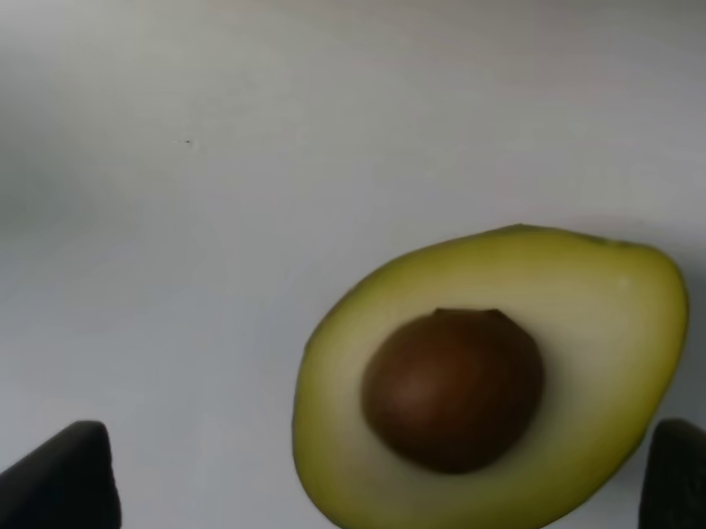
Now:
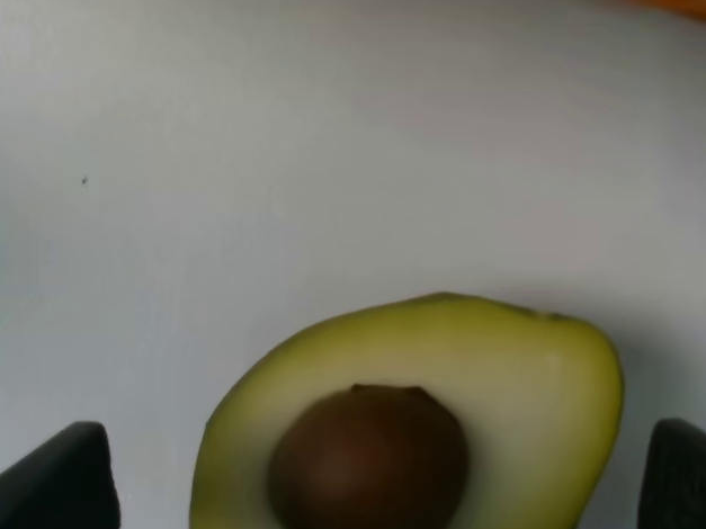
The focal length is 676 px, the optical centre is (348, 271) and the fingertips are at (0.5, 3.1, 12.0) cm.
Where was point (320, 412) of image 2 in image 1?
[407, 332]
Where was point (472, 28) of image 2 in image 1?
out of view
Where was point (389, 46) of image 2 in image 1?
out of view
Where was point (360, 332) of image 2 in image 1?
[442, 262]
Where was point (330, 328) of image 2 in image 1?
[414, 258]
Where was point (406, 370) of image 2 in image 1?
[484, 295]
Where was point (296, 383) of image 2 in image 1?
[384, 309]
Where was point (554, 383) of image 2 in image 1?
[624, 303]
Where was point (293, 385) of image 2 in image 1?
[381, 311]
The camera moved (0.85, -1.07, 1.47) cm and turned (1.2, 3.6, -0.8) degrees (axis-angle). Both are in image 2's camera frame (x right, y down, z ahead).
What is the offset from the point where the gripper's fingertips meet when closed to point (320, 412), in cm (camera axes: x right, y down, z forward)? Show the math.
Match in image 1: (407, 332)
Lens distortion: small
Without the rotation = (407, 332) rotated by (-1.2, -3.6, 0.8) degrees = (364, 347)
Disparity in y = 347 - 412 = -65 px
Pixels from centre = 347 - 271 = 76 px
Depth = (focal length * move down - pixels from centre * move ahead) / disparity = (676 * (-1.07) - 76 * 1.47) / (-65) = (-723.32 - 111.72) / (-65) = -835.04 / (-65) = 12.8 cm
Right of the camera = (x - centre x) * depth / focal length = (320 - 348) * 12.8 / 676 = -0.5 cm
Down from the camera = (y - centre y) * depth / focal length = (412 - 271) * 12.8 / 676 = 2.7 cm
Offset = (right, down, depth) - fingertips = (-0.5, 2.7, 12.8) - (0.5, 3.1, 12.0) = (-1.0, -0.4, 0.8) cm
Between the fingers? maybe
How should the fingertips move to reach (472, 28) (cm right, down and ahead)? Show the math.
Match in image 1: out of view, so can't triangulate
Estimated depth: about 14.3 cm
Right of the camera = (x - centre x) * depth / focal length = (472 - 348) * 14.3 / 676 = 2.6 cm
Down from the camera = (y - centre y) * depth / focal length = (28 - 271) * 14.3 / 676 = -5.1 cm
Offset = (right, down, depth) - fingertips = (2.6, -5.1, 14.3) - (0.5, 3.1, 12.0) = (2.1, -8.2, 2.3) cm
Between the fingers? no
